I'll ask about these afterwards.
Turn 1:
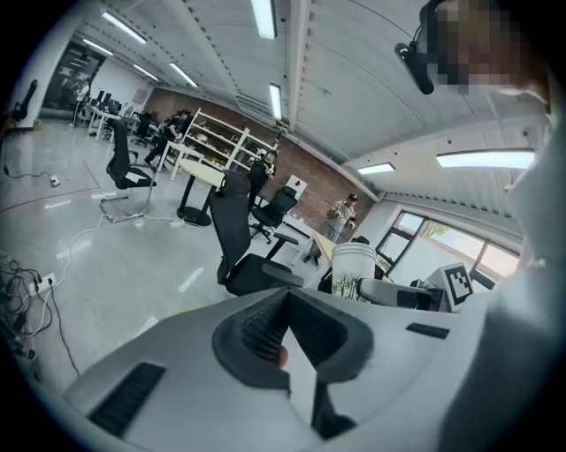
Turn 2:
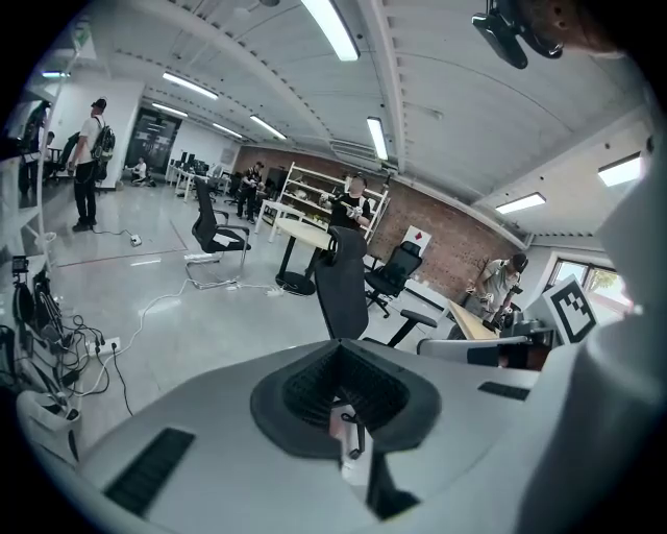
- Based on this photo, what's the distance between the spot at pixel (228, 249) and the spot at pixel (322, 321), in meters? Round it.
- Around 1.2 meters
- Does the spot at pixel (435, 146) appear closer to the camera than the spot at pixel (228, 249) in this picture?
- Nope
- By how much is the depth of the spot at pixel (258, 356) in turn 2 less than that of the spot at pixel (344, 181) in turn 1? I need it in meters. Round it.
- 3.6 meters
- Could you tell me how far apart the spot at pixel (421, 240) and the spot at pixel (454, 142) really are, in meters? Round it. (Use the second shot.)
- Around 2.1 meters
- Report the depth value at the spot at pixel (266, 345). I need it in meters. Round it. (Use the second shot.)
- Around 1.1 meters
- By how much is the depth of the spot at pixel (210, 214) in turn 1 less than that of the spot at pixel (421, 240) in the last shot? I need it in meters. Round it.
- 1.1 meters
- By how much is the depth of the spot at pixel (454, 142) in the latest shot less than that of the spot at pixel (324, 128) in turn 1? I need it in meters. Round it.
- 1.2 meters
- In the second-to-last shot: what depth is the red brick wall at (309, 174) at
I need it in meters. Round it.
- Around 4.5 meters
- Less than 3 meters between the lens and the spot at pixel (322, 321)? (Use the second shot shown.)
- Yep
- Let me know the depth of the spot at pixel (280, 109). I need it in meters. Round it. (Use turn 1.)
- Around 2.5 meters
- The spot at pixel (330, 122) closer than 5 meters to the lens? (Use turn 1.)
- Yep
